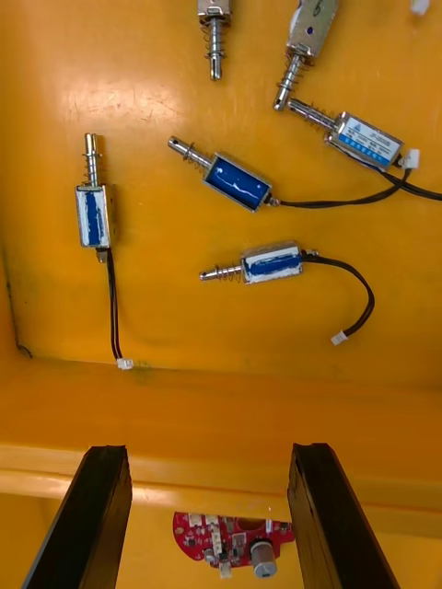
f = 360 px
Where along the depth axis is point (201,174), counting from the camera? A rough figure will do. 0.18 metres
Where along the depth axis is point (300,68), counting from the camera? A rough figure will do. 0.16 metres
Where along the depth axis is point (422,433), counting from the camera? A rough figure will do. 0.18 metres
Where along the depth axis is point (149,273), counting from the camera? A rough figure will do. 0.20 metres
